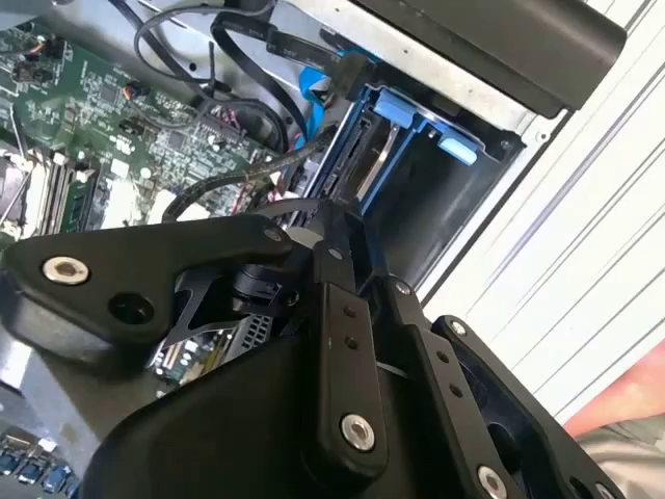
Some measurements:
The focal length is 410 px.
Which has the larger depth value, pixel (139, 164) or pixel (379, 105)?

pixel (139, 164)

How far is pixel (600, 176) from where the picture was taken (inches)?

about 12.5 inches

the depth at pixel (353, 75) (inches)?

about 5.1 inches

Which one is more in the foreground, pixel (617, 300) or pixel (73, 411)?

pixel (73, 411)

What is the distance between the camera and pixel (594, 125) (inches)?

about 11.8 inches

